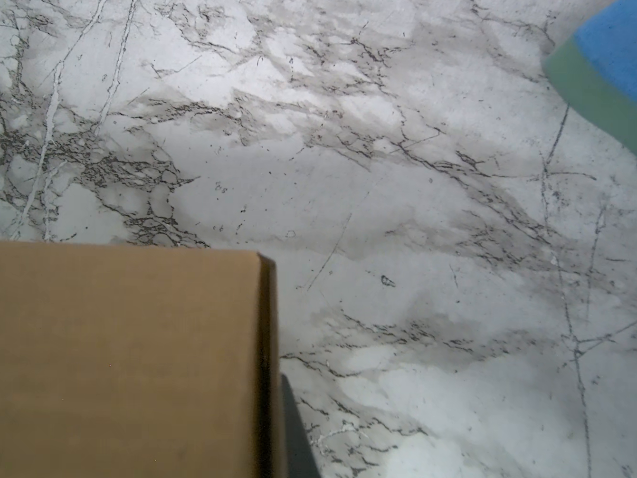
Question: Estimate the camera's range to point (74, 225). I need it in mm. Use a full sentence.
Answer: The distance between the lens and point (74, 225) is 204 millimeters.

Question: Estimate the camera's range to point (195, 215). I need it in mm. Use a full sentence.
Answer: The distance between the lens and point (195, 215) is 209 millimeters.

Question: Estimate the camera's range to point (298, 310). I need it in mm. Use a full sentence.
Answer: The distance between the lens and point (298, 310) is 199 millimeters.

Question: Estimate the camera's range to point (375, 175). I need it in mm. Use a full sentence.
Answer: The distance between the lens and point (375, 175) is 219 millimeters.

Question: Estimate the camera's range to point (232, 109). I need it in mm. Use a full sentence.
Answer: The distance between the lens and point (232, 109) is 226 millimeters.

